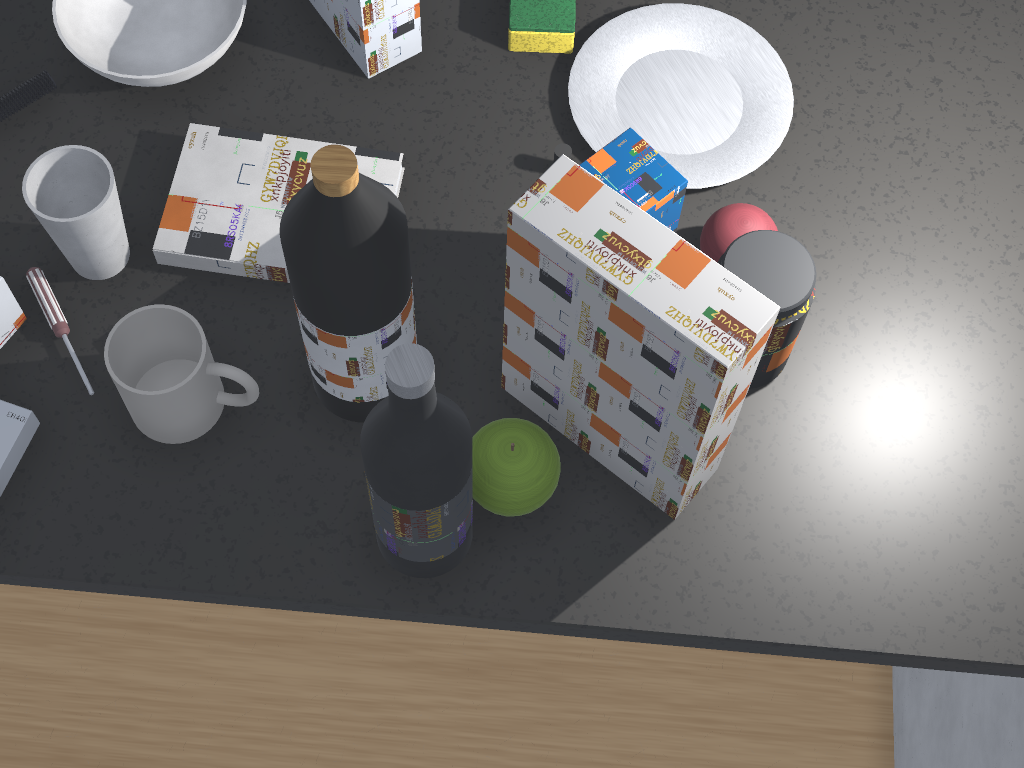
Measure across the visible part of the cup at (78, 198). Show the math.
True size: about 11.8 cm
Opposite edges: (45, 152), (126, 263)
Size in the image = sqrt((126 - 45)^2 + (263 - 152)^2) = 137 px
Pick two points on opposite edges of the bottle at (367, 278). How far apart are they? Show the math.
True size: about 8.4 cm
Opposite edges: (293, 295), (410, 269)
Size in the image = sqrt((410 - 293)^2 + (295 - 269)^2) = 120 px
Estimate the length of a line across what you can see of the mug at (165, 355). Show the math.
True size: about 11.4 cm
Opposite edges: (136, 309), (211, 427)
Size in the image = sqrt((211 - 136)^2 + (427 - 309)^2) = 140 px
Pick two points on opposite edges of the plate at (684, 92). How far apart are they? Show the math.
True size: about 20.2 cm
Opposite edges: (580, 50), (786, 133)
Size in the image = sqrt((786 - 580)^2 + (133 - 50)^2) = 222 px
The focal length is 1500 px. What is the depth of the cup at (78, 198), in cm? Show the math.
Depth = focal length * true size / size in the image = 1500 * 11.8 / 137 = 129.2 cm
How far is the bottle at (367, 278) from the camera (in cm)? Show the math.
Depth = focal length * true size / size in the image = 1500 * 8.4 / 120 = 105.0 cm
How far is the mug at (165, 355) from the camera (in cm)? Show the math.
Depth = focal length * true size / size in the image = 1500 * 11.4 / 140 = 122.1 cm
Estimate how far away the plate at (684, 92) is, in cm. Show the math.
Depth = focal length * true size / size in the image = 1500 * 20.2 / 222 = 136.5 cm
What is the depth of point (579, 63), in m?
1.36
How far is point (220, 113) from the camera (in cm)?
134.9
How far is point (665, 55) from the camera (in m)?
1.38
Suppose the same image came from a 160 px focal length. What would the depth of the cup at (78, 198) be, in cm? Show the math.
Depth = focal length * true size / size in the image = 160 * 11.8 / 137 = 13.8 cm
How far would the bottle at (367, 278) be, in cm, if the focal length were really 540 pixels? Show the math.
Depth = focal length * true size / size in the image = 540 * 8.4 / 120 = 37.8 cm
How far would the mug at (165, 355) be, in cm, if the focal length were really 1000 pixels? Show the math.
Depth = focal length * true size / size in the image = 1000 * 11.4 / 140 = 81.4 cm
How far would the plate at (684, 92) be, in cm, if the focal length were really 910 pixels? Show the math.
Depth = focal length * true size / size in the image = 910 * 20.2 / 222 = 82.8 cm
